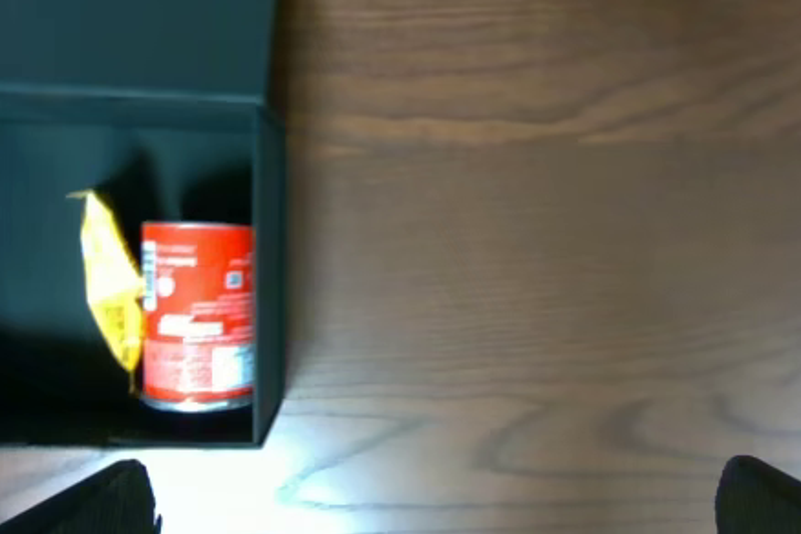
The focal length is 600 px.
The yellow packet sits 298 millimeters from the gripper's fingertips.
Centering the tool tip on the matte dark teal-black square box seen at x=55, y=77 calls for a sideways translation of 181 millimeters to the left.
According to the wrist camera, the matte dark teal-black square box sits relative to the claw's center line at 45 millimeters up.
The distance from the fingertips to the red can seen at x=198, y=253 is 253 millimeters.
